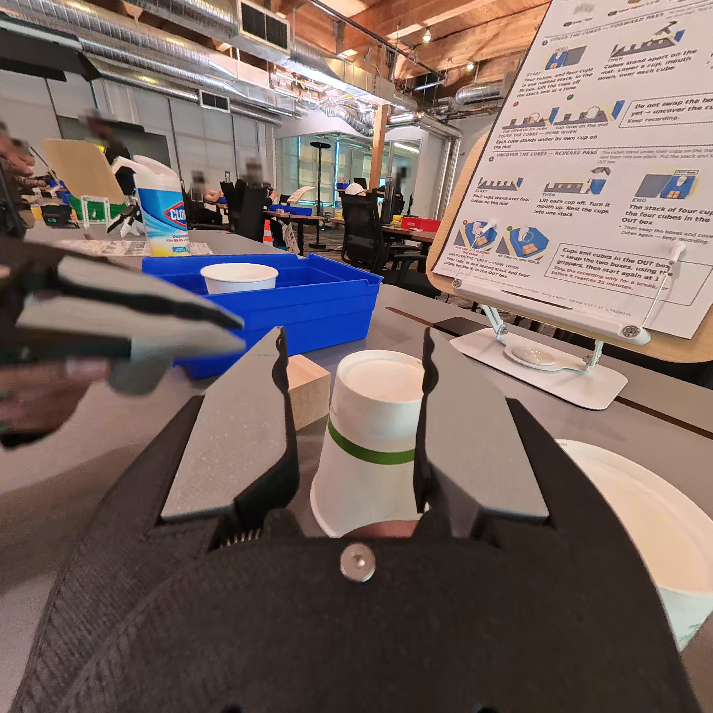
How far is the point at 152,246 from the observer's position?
0.648m

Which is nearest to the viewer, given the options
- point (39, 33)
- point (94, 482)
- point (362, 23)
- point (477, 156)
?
point (94, 482)

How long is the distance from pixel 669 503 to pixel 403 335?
0.426m

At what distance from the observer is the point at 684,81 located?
295 mm

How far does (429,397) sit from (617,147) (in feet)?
1.380

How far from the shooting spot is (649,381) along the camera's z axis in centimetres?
45.2

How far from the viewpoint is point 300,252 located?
171.78 inches

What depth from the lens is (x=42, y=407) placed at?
171 mm

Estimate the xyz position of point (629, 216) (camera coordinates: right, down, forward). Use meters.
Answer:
(0.284, -0.146, 0.311)

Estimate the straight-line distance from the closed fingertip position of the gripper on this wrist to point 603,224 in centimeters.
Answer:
34.4

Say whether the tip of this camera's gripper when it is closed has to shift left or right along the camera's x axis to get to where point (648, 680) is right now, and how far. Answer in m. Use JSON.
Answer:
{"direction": "right", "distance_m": 0.041}

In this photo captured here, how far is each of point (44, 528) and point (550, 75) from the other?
66.5 centimetres

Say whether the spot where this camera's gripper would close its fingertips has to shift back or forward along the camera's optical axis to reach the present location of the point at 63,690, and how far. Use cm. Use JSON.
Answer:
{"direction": "back", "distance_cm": 11.3}

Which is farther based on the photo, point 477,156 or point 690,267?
point 477,156

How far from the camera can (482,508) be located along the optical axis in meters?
0.062

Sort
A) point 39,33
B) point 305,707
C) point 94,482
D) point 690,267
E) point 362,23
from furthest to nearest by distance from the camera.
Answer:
point 362,23 → point 39,33 → point 690,267 → point 94,482 → point 305,707

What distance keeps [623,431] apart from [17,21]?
6.153 ft

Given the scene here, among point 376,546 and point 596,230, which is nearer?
point 376,546

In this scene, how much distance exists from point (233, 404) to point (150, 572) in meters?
0.042

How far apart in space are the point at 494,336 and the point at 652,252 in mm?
264

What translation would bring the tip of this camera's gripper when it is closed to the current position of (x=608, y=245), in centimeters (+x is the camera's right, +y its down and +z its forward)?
(27.0, -10.5, 16.7)

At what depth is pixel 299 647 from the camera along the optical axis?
0.041 metres

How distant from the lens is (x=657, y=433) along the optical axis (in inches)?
13.21

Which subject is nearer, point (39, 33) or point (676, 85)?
point (676, 85)

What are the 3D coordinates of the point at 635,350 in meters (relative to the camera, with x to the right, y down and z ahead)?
(0.282, -0.006, 0.302)

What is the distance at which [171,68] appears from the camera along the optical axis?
4.859 meters

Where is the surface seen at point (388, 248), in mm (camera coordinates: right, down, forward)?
(261, -866, 2401)
